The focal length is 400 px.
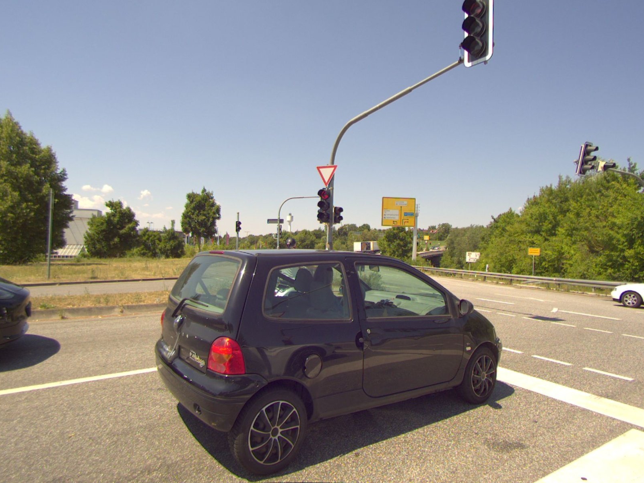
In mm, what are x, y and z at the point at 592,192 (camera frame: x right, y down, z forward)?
(24614, -4332, 37395)

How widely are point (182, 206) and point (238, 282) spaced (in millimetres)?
45394

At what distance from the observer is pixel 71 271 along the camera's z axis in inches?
628

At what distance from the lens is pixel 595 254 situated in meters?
30.7

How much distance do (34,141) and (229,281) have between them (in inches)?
1038

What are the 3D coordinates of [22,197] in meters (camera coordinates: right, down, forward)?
(-16.65, -2.34, 21.29)

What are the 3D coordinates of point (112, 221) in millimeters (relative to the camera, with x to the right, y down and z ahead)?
(-21332, -1945, 39295)

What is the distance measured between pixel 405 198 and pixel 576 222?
61.5 feet

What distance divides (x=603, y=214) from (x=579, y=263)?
4316mm

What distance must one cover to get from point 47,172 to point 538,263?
3954 cm

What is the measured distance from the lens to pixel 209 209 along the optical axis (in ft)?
144

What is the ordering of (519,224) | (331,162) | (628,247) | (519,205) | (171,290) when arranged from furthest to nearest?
(519,205) > (519,224) > (628,247) > (331,162) > (171,290)

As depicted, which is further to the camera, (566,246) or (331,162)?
(566,246)

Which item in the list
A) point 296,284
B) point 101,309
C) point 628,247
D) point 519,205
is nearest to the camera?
point 296,284

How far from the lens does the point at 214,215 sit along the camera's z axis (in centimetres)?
4425

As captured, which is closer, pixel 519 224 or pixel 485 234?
pixel 519 224

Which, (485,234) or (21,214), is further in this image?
(485,234)

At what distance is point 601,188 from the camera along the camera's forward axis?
33.0m

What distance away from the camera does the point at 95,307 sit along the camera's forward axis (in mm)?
7374

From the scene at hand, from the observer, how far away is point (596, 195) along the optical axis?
35969 millimetres

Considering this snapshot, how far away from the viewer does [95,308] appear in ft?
24.0

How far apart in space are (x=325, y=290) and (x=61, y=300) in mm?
6149

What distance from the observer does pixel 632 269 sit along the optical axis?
27226mm
